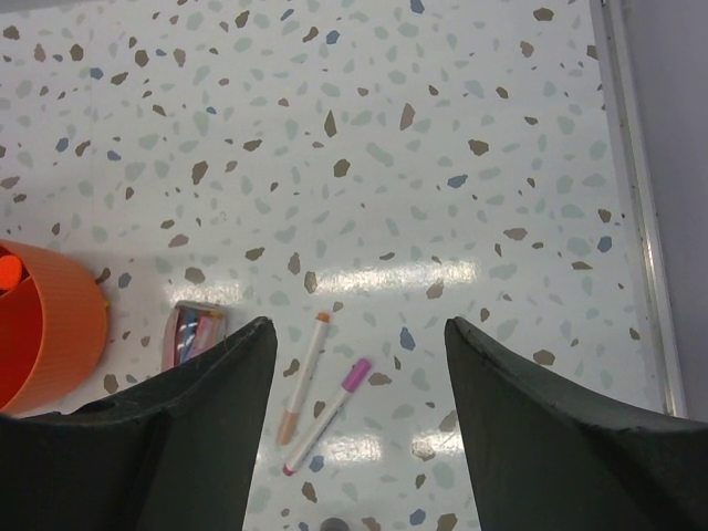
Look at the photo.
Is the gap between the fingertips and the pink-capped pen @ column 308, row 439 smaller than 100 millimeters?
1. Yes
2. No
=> 2
